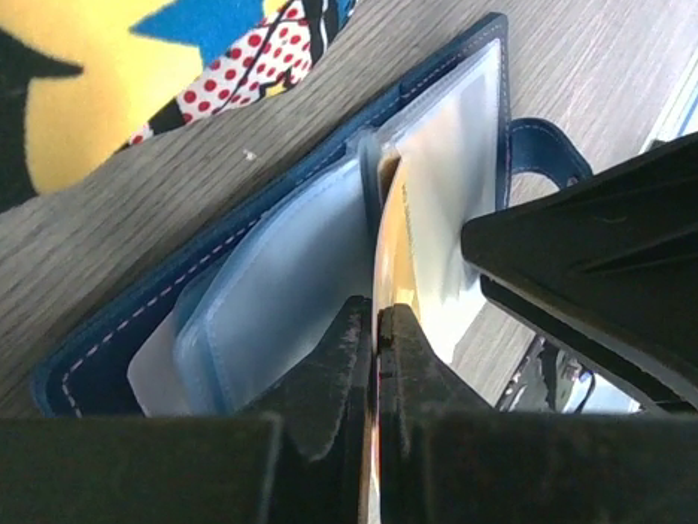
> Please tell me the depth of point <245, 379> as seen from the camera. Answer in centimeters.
12 cm
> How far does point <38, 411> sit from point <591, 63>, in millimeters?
256 mm
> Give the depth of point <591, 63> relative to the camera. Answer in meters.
0.27 m
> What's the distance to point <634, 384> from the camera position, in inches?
7 in
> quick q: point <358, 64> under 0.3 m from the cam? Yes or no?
Yes
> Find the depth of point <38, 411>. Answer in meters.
0.10 m
